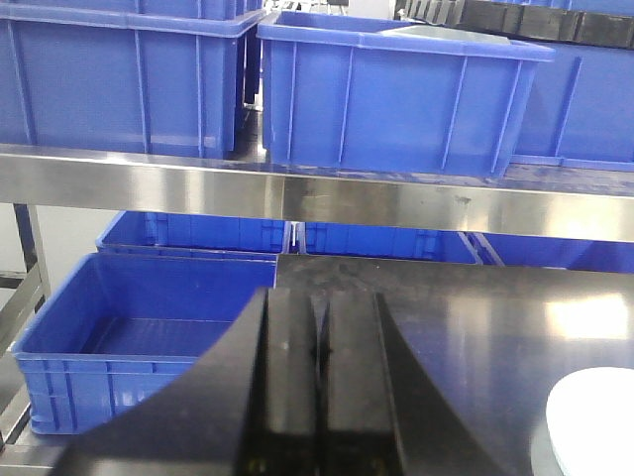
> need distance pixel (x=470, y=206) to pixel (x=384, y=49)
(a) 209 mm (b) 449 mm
(a)
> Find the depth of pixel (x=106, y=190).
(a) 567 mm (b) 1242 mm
(a)
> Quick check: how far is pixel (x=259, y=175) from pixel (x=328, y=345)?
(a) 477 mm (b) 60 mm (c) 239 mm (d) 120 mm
(a)
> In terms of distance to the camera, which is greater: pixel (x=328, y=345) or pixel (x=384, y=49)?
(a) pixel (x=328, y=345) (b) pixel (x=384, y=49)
(b)
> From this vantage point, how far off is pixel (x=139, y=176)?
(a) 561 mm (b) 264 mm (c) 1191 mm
(a)
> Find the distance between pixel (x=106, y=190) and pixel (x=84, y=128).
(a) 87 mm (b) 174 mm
(a)
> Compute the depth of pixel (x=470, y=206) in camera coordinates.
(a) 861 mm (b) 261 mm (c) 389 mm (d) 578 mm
(d)
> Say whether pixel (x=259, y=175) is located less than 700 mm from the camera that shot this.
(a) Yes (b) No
(a)
